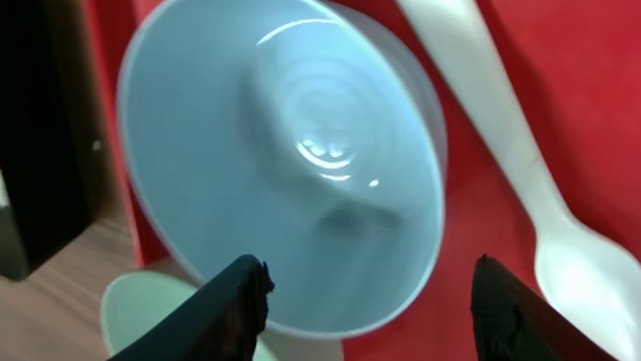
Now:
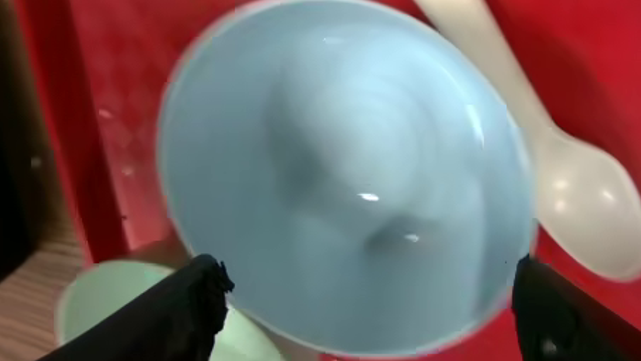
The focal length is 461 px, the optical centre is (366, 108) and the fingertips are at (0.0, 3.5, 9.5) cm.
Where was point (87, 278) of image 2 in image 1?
[122, 282]
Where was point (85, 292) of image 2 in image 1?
[120, 297]
